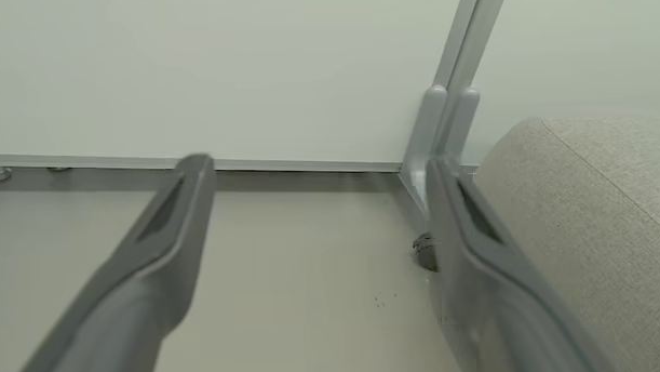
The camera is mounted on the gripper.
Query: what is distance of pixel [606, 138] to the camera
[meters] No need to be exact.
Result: Depth: 0.58 m.
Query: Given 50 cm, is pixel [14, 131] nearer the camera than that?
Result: No.
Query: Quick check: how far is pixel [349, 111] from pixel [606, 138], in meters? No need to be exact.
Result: 0.40 m
